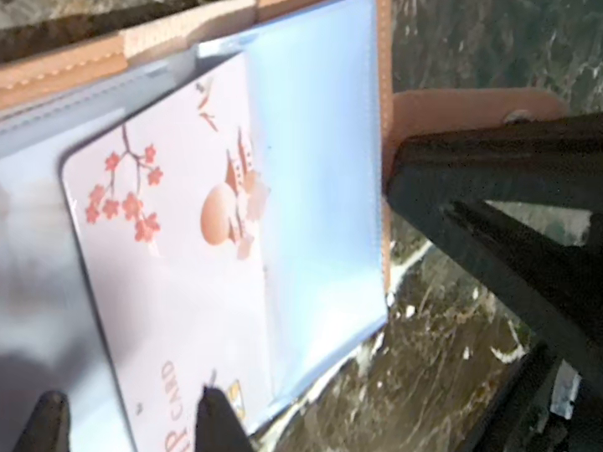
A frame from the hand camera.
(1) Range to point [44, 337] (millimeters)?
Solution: 95 mm
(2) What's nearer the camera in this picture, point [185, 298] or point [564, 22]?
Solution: Point [185, 298]
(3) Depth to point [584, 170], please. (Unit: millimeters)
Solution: 170 mm
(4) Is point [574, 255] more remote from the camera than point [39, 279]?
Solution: Yes
